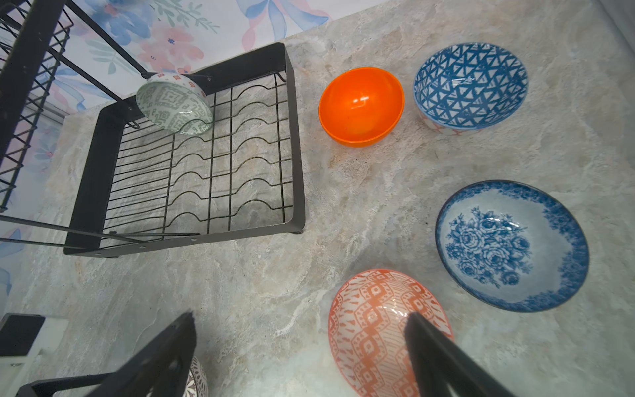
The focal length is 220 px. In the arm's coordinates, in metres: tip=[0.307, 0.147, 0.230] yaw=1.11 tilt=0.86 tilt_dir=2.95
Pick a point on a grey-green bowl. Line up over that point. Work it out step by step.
Grey-green bowl: at (174, 103)
Going straight down, the gripper lands at: (343, 301)
Gap right in the picture ~ -0.278 m
Gap up in the picture ~ 0.310 m
Picture right, in the arm's axes = (cos(yaw), sin(yaw)) = (cos(1.11), sin(1.11)) = (0.445, 0.896)
Picture up, in the arm's axes = (-sin(yaw), cos(yaw)) = (-0.896, 0.445)
Move = gap right * picture right + gap up * picture up = -0.278 * (0.445, 0.896) + 0.310 * (-0.896, 0.445) = (-0.401, -0.111) m
Goal = tip + move = (0.307, 0.147) + (-0.401, -0.111) = (-0.094, 0.036) m
Distance to move = sqrt((-0.401)**2 + (-0.111)**2) = 0.416 m
Lined up already (within 0.02 m)? 0.416 >= 0.02, so no
